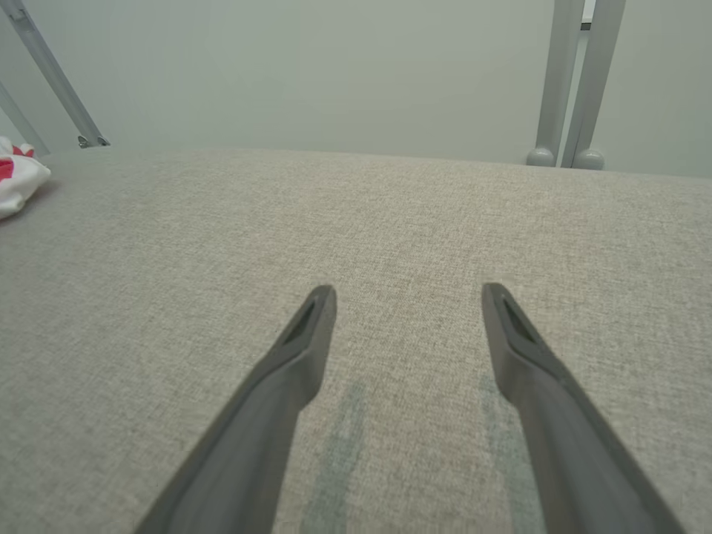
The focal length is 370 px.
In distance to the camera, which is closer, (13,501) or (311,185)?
(13,501)

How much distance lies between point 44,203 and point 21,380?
0.209m

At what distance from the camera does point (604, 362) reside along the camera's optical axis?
0.122 m

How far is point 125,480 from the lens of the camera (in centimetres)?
12.6

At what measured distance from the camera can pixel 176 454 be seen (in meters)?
0.129

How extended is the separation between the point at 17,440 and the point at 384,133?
0.573 metres

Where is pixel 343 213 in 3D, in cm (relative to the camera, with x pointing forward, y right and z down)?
(22.6, -0.7, -3.3)

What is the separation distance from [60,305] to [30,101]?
861 millimetres

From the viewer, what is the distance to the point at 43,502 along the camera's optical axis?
126 millimetres

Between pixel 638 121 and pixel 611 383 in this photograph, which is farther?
pixel 638 121

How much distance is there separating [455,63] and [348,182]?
35.2 centimetres

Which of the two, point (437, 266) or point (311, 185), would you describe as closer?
point (437, 266)

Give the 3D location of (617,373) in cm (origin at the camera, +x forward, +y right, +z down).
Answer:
(11.7, 9.1, 3.7)

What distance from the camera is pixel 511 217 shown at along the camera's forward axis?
0.198 meters

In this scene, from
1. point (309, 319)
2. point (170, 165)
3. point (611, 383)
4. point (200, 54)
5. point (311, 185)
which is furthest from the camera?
point (200, 54)

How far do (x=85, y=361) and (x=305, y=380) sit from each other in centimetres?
13.7

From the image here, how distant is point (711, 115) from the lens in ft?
1.316

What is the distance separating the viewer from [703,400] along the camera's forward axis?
0.105 meters

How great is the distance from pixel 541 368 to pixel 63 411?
17.6 centimetres

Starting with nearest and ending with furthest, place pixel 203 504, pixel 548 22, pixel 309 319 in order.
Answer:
pixel 203 504
pixel 309 319
pixel 548 22

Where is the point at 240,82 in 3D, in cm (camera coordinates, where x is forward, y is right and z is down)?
(65.5, -19.9, -32.2)

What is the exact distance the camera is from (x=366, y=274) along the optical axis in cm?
17.8

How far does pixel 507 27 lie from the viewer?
44.1cm
